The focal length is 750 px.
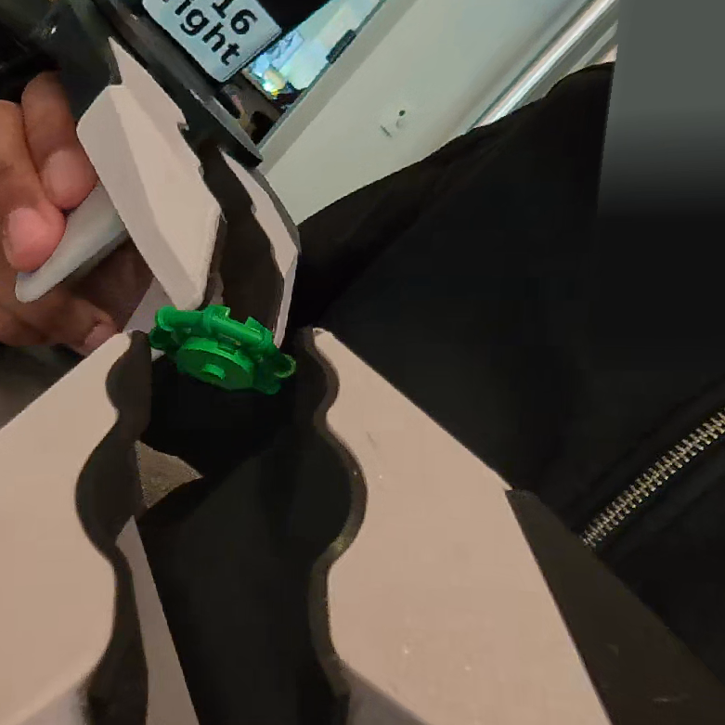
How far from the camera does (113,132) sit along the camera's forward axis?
0.162 meters

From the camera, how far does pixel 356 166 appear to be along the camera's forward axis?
3.303 metres

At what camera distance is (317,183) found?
3308 mm

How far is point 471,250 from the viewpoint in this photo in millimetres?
322

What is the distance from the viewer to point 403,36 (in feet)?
10.134

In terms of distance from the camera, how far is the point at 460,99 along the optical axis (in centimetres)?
329.0

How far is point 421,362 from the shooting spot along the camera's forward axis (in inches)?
12.08

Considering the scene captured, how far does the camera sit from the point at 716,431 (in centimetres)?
24.9
